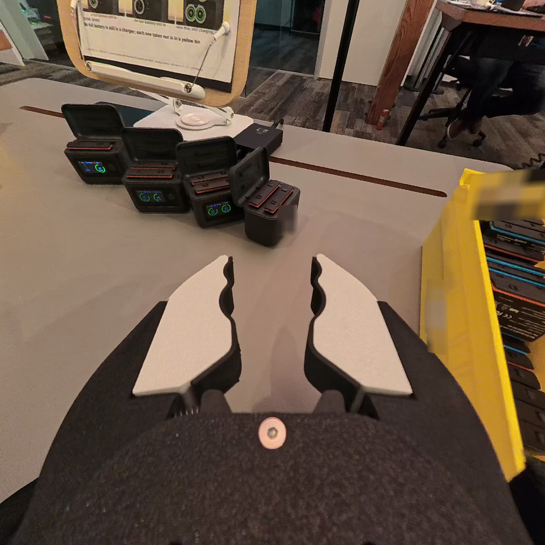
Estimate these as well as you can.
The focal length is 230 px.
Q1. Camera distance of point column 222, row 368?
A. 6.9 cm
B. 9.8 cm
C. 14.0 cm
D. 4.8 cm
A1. A

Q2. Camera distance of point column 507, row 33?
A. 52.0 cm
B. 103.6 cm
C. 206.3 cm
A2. B

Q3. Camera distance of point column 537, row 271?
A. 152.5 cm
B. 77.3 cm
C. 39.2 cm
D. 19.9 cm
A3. D

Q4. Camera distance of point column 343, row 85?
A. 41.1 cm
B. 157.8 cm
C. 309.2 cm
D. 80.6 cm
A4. C

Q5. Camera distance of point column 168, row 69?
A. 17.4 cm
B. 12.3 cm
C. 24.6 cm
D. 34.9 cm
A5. D

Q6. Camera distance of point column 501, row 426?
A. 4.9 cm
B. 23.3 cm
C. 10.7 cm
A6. C

